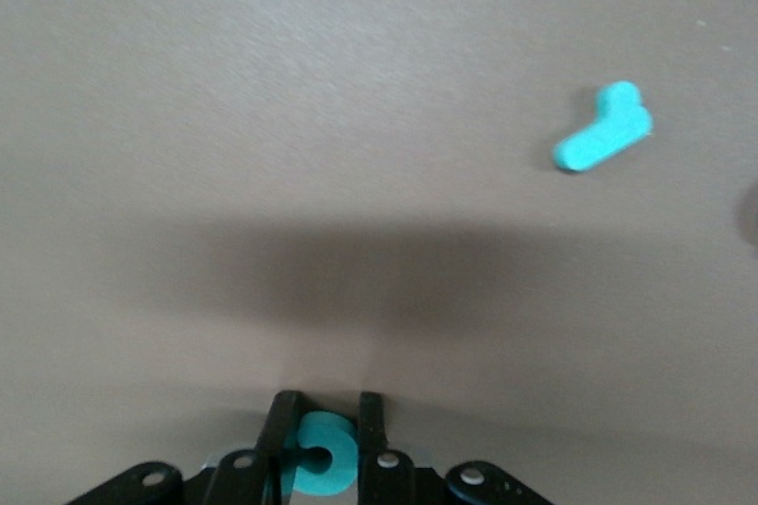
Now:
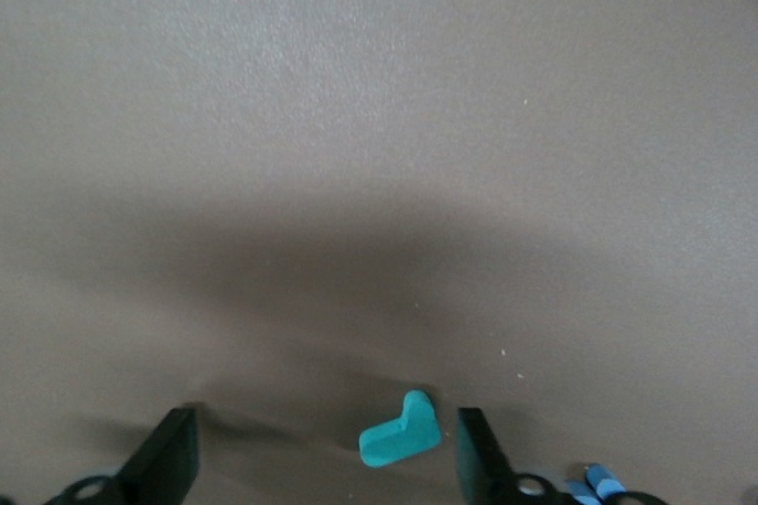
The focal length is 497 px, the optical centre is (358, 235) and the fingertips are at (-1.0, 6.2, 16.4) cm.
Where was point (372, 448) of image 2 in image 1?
[573, 150]
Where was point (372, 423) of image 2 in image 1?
[564, 134]
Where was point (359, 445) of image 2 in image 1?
[555, 155]
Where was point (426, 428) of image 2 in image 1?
[632, 115]
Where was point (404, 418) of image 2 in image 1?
[604, 114]
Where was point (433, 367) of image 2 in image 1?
[622, 60]
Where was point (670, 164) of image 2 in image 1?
out of view
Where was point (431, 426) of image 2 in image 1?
[638, 111]
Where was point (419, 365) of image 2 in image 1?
[604, 62]
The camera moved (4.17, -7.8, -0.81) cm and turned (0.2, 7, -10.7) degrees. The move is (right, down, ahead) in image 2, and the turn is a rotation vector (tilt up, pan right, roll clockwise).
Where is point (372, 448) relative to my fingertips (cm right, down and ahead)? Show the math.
Match in image 1: (573, 150)
Lens distortion: small
With the camera's turn undone = (573, 150) rotated by (-0.2, -7, 10.7) degrees = (516, 190)
Parallax in y = 190 − 448 = -258 px
Pixels from centre = 190 − 235 = -45 px
Depth = (focal length × move down − pixels from centre × move ahead) ÷ parallax = (497 × (-7.8) − (-45) × (-0.81)) ÷ (-258) = (-3876.6 − 36.45) ÷ (-258) = -3913.05 ÷ (-258) = 15.2 cm
Right of the camera = (x − centre x) × depth ÷ focal length = (372 − 358) × 15.2 ÷ 497 = 0.4 cm
Down from the camera = (y − centre y) × depth ÷ focal length = (448 − 235) × 15.2 ÷ 497 = 6.5 cm
Offset = (right, down, depth) − fingertips = (0.4, 6.5, 15.2) − (-1.0, 6.2, 16.4) = (1.4, 0.3, -1.2) cm
Between the fingers? yes
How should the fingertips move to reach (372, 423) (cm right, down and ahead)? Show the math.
Match in image 1: (564, 134)
Lens distortion: small
With the camera's turn undone = (564, 134) rotated by (-0.2, -7, 10.7) degrees = (510, 173)
Parallax in y = 173 − 423 = -250 px
Pixels from centre = 173 − 235 = -62 px
Depth = (focal length × move down − pixels from centre × move ahead) ÷ parallax = (497 × (-7.8) − (-62) × (-0.81)) ÷ (-250) = (-3876.6 − 50.22) ÷ (-250) = -3926.82 ÷ (-250) = 15.7 cm
Right of the camera = (x − centre x) × depth ÷ focal length = (372 − 358) × 15.7 ÷ 497 = 0.4 cm
Down from the camera = (y − centre y) × depth ÷ focal length = (423 − 235) × 15.7 ÷ 497 = 5.9 cm
Offset = (right, down, depth) − fingertips = (0.4, 5.9, 15.7) − (-1.0, 6.2, 16.4) = (1.4, -0.3, -0.7) cm
Between the fingers? yes
